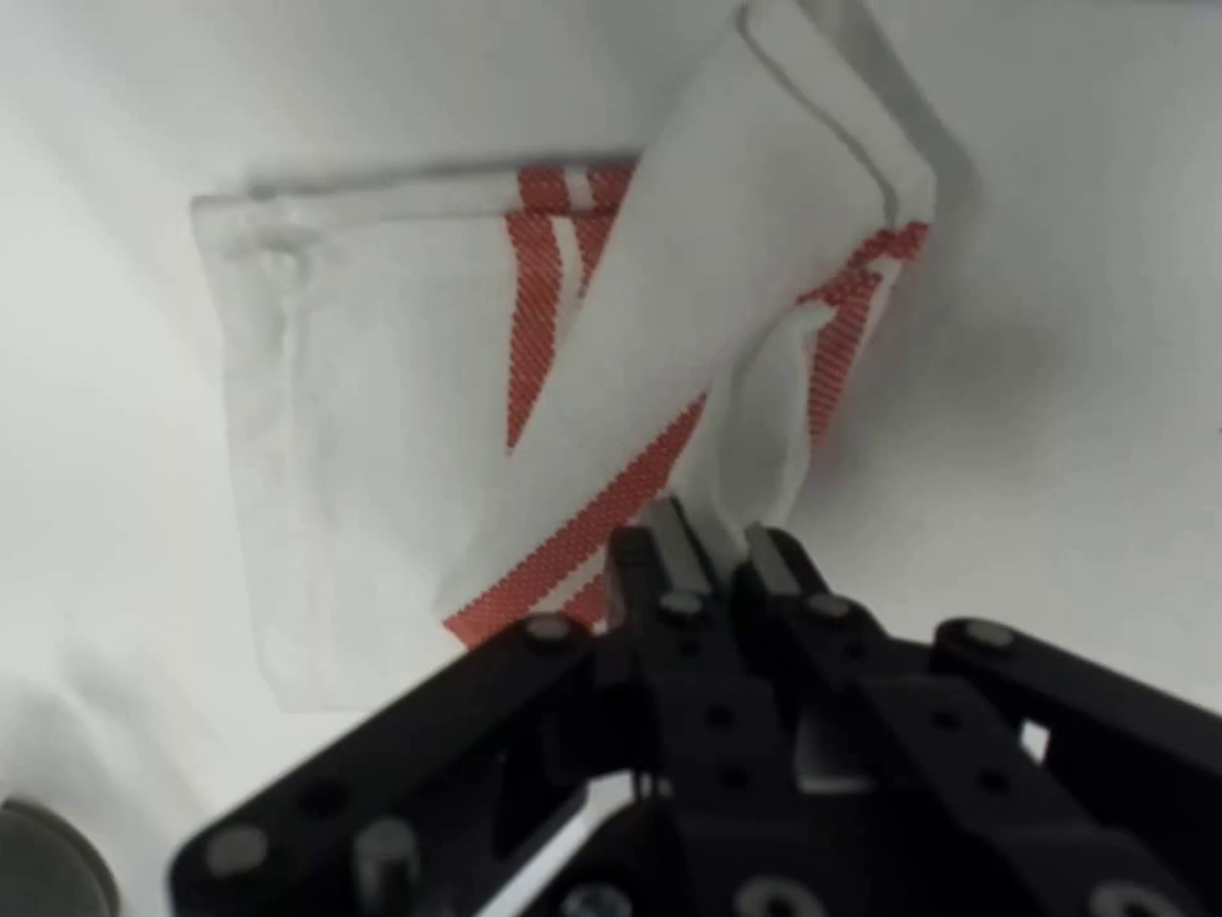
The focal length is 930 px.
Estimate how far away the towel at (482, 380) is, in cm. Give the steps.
Real size ~ 16.9 cm
Edge pixels: (233, 470), (927, 222)
Size in the image = sqrt((927 - 233)**2 + (470 - 222)**2) = 737 px
Depth = focal length * real size / size in the image = 930 * 16.9 / 737 = 21.3 cm
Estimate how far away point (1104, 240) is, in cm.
17.8
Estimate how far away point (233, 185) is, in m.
0.21
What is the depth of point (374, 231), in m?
0.21
